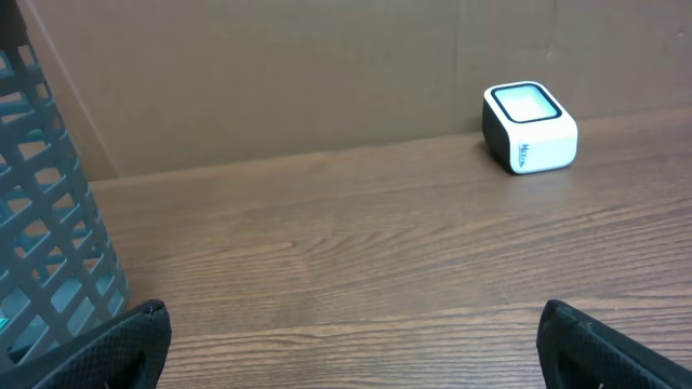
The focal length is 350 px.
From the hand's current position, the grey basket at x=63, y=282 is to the left.
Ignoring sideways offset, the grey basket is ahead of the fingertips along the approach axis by 0.110 m.
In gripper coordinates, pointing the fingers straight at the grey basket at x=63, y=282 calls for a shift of 0.188 m left and 0.081 m down.
